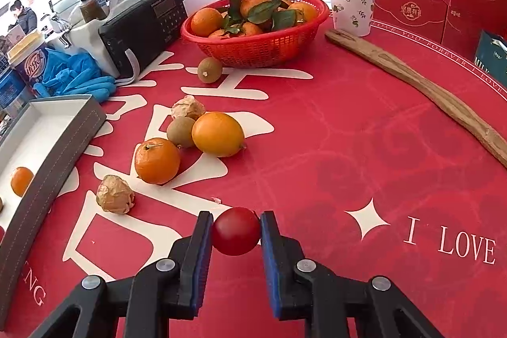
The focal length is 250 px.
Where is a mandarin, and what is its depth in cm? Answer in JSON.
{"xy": [157, 161], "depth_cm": 16.3}
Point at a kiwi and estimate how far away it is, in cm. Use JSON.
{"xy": [210, 70], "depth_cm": 23.5}
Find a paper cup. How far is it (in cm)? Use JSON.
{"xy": [351, 1], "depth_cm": 22.6}
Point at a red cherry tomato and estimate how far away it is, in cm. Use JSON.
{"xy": [236, 230], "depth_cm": 10.8}
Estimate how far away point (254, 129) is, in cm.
19.7
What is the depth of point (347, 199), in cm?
14.3
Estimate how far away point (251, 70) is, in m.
0.253
